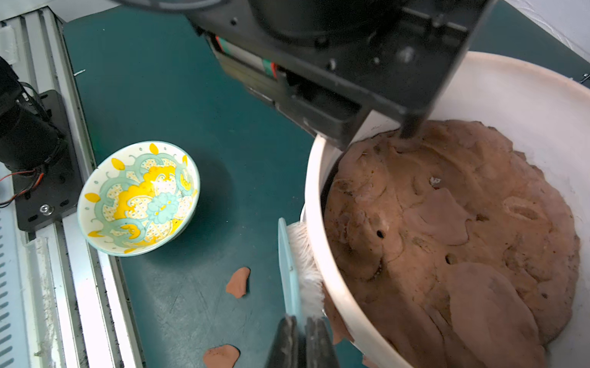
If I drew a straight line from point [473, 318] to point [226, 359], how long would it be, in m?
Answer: Somewhere around 0.224 m.
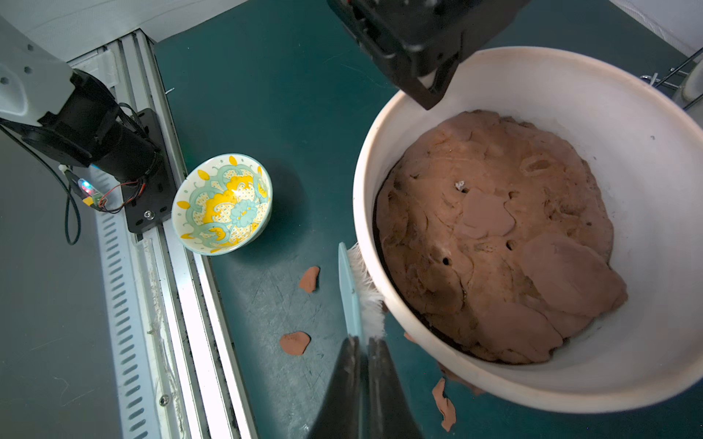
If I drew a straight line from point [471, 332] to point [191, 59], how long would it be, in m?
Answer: Somewhere around 0.619 m.
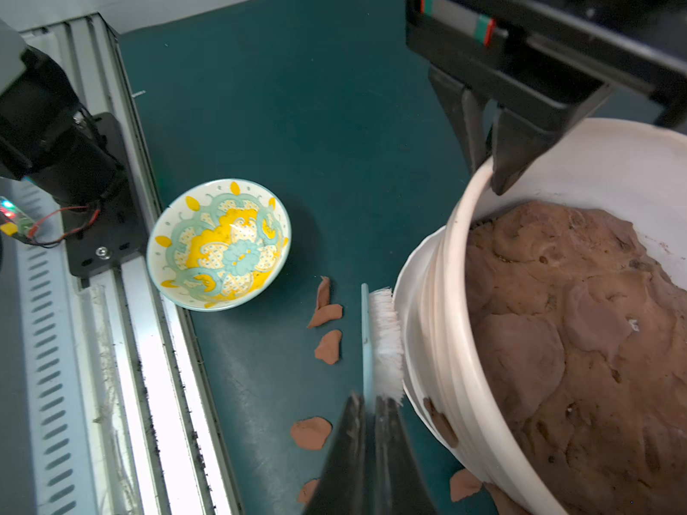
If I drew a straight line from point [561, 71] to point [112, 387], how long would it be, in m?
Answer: Somewhere around 0.389 m.
